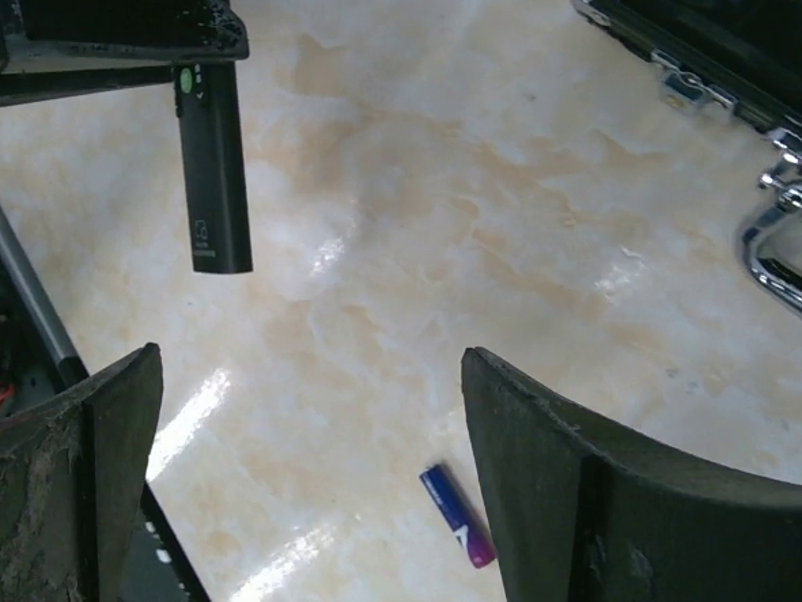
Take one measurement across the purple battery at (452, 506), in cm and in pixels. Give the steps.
Real size ~ 4.3 cm
Opposite edges: (430, 469), (487, 563)
Size in the image = sqrt((487 - 430)**2 + (563 - 469)**2) = 110 px
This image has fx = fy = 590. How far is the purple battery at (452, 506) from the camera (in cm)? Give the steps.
Depth = focal length * real size / size in the image = 590 * 4.3 / 110 = 23.1 cm
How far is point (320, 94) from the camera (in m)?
0.289
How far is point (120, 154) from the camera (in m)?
0.368
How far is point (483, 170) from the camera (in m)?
0.245
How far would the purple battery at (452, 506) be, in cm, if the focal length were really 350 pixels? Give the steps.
Depth = focal length * real size / size in the image = 350 * 4.3 / 110 = 13.7 cm
